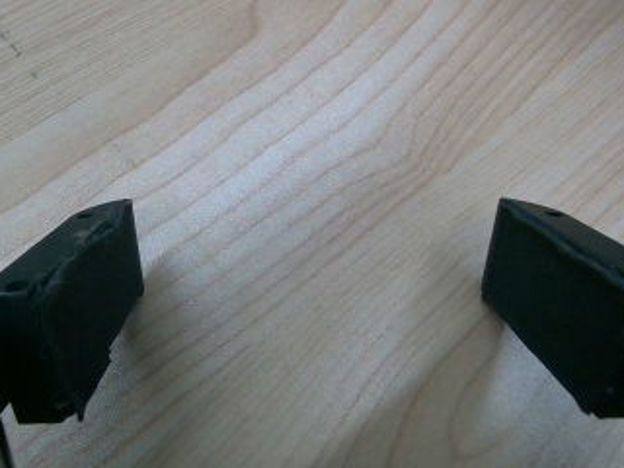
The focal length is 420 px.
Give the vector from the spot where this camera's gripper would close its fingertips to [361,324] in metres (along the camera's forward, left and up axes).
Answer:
(-0.015, -0.009, -0.019)

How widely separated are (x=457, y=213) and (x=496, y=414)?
4.8 centimetres

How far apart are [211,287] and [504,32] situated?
0.122 m

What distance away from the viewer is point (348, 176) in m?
0.113

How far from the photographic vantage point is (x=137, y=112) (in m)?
0.117

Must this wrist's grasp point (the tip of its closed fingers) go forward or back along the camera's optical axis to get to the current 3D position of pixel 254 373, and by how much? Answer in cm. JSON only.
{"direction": "back", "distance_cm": 2.1}

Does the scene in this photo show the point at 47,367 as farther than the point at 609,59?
No

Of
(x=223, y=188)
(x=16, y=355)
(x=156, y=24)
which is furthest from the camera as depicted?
(x=156, y=24)

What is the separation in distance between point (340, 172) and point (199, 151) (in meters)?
0.038

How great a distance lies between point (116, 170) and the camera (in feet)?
0.356

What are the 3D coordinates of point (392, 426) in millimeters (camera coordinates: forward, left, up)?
(89, -17, -40)

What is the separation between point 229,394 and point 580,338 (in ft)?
0.217

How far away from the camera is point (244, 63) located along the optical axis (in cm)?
12.7

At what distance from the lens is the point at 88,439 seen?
0.083 meters

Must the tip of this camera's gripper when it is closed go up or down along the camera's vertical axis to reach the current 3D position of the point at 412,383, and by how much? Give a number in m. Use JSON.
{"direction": "down", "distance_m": 0.030}

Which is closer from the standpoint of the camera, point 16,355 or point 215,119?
point 16,355

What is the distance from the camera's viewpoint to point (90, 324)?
0.070 metres

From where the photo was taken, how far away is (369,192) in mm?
111

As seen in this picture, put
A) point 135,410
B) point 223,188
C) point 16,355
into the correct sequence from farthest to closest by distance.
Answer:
point 223,188 → point 135,410 → point 16,355

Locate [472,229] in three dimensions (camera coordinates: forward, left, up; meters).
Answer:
(0.109, -0.040, 0.001)

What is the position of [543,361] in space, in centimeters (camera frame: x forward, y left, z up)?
(8.0, -4.2, -2.3)

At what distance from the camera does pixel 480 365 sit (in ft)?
0.314

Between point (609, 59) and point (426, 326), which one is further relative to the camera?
point (609, 59)

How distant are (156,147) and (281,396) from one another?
2.83 inches

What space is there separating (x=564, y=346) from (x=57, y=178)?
119 millimetres

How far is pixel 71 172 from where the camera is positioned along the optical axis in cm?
10.7

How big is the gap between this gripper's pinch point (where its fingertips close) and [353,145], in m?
0.028
